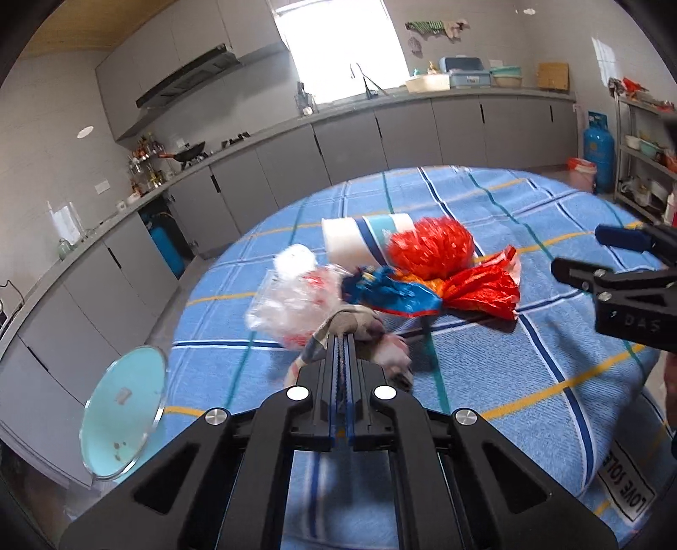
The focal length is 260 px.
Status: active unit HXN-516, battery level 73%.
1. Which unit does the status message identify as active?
The active unit is HXN-516.
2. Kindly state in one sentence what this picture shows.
The picture shows a black gripper above a cloth-covered table holding a small pile of assorted items in a kitchen.
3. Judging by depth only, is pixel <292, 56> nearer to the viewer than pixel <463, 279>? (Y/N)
N
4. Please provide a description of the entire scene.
The photograph shows a kitchen with grey cabinets along the walls and a bright window above the counter. In the foreground, a black gripper reaches over a table covered with a blue striped cloth, on which crumpled plastic wrappers, a white cylindrical item and a greyish-pink cloth-like item are gathered. A blue gas cylinder and a shelving rack stand in the background on the right.
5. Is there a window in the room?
Yes, there is a bright window in the room.
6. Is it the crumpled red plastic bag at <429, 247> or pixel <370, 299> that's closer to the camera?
pixel <370, 299>
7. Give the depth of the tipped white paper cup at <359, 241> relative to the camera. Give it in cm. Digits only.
23.5
